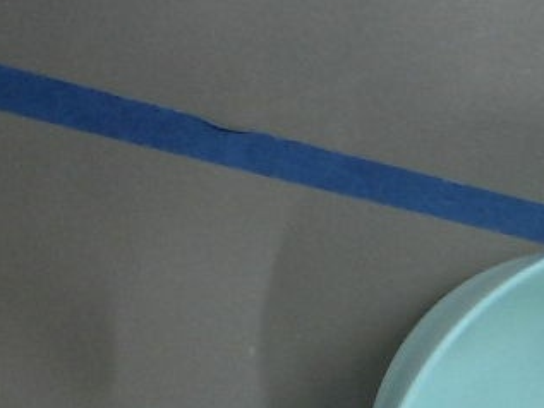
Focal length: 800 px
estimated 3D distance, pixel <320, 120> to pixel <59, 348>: 8 cm
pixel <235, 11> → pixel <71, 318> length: 8 cm
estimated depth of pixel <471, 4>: 20 cm
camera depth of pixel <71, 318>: 20 cm
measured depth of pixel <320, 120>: 20 cm
